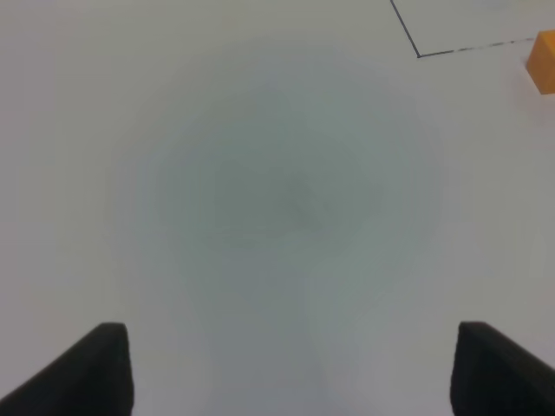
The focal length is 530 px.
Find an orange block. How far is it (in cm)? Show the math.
Pixel: (541, 61)
Edges: (540, 31), (540, 93)
Span in the image = 93 - 31 = 62 px
Actual span: about 5.3 cm
Distance from the camera = focal length * actual span / span in the image = 530 * 5.3 / 62 = 45.3 cm
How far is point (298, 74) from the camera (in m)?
0.503
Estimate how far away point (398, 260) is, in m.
0.383
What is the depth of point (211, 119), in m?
0.475
